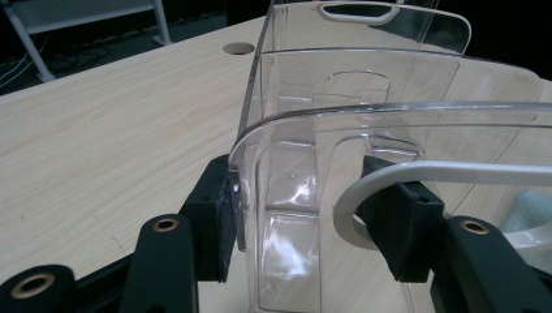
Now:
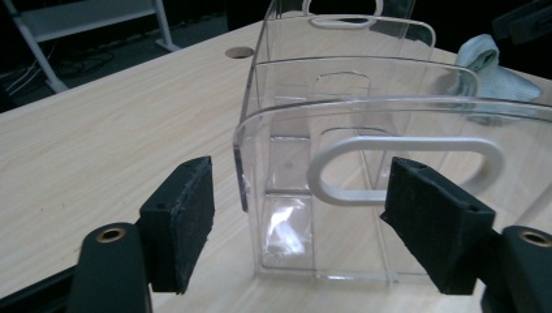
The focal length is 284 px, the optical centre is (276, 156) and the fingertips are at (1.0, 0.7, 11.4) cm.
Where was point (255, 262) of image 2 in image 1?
[250, 302]
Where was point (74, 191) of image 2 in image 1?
[39, 200]
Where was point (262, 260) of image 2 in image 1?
[259, 300]
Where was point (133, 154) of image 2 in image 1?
[112, 158]
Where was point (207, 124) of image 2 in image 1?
[200, 126]
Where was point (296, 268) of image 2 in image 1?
[298, 310]
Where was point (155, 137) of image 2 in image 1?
[140, 139]
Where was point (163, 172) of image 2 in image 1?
[146, 181]
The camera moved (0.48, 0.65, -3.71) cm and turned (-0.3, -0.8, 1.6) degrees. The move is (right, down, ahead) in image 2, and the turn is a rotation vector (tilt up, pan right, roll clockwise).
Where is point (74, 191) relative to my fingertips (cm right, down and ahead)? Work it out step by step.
Same point in image 1: (39, 200)
Lens distortion: small
Without the rotation = (39, 200) rotated by (0.3, 0.8, -1.6) degrees = (47, 204)
Parallax in x = 47 - 74 = -27 px
Pixels from centre = 47 - 276 = -229 px
Depth = (focal length * move right - pixels from centre * move ahead) / parallax = (284 * 0.48 - (-229) * (-3.71)) / (-27) = (136.32 - 849.59) / (-27) = -713.27 / (-27) = 26.4 cm
Right of the camera: about -19.0 cm
Down from the camera: about 3.2 cm
Offset = (right, down, depth) - fingertips = (-19.0, 3.2, 26.4) - (1.0, 0.7, 11.4) = (-20.0, 2.5, 15.0) cm
Between the fingers? no
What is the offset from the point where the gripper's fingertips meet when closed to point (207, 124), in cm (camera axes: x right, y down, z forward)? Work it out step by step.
Same point in image 1: (200, 126)
Lens distortion: small
Without the rotation = (200, 126) rotated by (0.3, 0.8, -1.6) degrees = (203, 127)
Parallax in x = 203 - 207 = -4 px, too small to triangulate
Depth by eye: about 33.4 cm
Right of the camera = (x - centre x) * depth / focal length = (207 - 276) * 33.4 / 284 = -8.1 cm
Down from the camera = (y - centre y) * depth / focal length = (124 - 156) * 33.4 / 284 = -3.8 cm
Offset = (right, down, depth) - fingertips = (-8.1, -3.8, 33.4) - (1.0, 0.7, 11.4) = (-9.1, -4.5, 22.0) cm
Between the fingers? no
